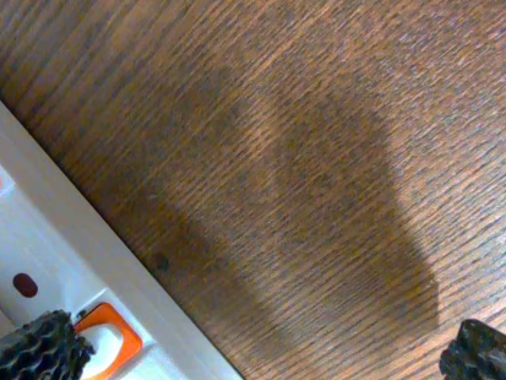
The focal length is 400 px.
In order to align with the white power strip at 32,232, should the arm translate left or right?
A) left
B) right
A
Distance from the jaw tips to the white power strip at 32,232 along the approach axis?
11 millimeters.
